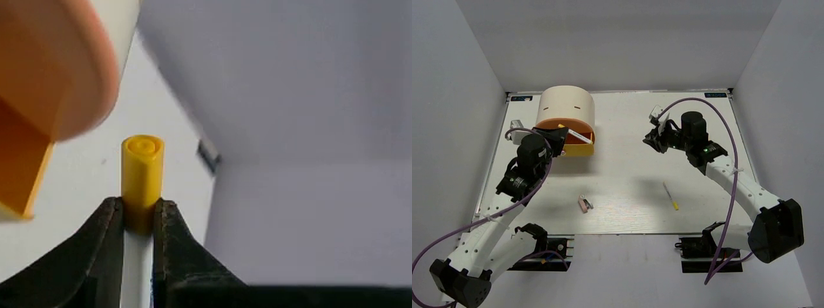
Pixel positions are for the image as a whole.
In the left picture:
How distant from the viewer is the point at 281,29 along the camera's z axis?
28.24 inches

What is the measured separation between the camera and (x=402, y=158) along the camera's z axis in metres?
0.963

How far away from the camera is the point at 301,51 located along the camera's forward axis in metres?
0.749

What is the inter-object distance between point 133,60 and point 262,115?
30.6 cm

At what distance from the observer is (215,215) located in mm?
1032

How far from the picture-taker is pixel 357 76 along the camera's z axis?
784 mm

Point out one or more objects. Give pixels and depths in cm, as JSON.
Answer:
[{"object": "yellow-tipped white stick", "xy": [142, 164], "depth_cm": 13.5}]

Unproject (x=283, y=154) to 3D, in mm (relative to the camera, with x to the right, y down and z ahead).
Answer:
(166, 0, 1027)

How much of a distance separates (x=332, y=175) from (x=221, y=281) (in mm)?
951

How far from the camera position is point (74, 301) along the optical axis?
67 millimetres

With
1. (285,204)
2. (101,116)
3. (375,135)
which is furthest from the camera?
(285,204)

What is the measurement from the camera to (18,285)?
75mm

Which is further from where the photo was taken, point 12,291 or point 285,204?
point 285,204

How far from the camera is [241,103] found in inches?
35.04

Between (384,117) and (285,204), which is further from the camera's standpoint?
(285,204)

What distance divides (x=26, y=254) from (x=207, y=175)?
547 mm

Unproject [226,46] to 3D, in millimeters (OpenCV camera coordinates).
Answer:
(31, -176, 763)

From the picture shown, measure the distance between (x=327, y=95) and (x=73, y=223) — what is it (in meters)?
0.503
